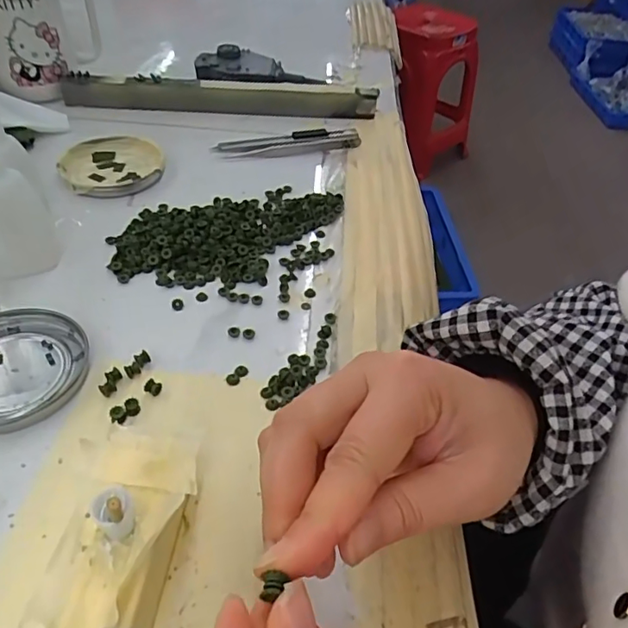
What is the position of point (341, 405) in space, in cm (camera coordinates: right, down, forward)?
(1.0, 3.2, 19.1)

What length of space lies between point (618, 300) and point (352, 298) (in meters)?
0.175

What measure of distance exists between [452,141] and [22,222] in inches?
74.96

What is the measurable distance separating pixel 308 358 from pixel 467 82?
1.990 m

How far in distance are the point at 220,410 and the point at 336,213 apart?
192mm

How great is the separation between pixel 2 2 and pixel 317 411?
0.480m

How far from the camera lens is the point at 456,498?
0.187m

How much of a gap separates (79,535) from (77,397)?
96mm

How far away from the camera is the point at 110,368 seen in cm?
29.5

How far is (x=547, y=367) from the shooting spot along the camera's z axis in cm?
23.1

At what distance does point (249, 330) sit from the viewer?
0.323 meters

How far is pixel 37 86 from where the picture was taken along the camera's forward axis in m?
0.508

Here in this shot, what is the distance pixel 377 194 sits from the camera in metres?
0.437

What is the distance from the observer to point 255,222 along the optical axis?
401mm

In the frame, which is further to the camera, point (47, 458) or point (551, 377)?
point (47, 458)

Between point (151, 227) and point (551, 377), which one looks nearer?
point (551, 377)

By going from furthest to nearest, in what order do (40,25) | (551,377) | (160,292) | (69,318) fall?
(40,25) → (160,292) → (69,318) → (551,377)

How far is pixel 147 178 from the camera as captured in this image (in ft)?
1.380

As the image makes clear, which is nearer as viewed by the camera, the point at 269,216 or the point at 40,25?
the point at 269,216

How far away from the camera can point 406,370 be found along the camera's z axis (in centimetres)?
19.1

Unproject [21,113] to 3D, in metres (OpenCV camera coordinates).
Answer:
(-0.255, -0.175, 0.474)

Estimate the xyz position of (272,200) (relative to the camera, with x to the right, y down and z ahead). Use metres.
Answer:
(-0.033, -0.088, 0.423)

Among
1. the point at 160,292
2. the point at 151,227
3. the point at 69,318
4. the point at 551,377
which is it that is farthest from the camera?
the point at 151,227
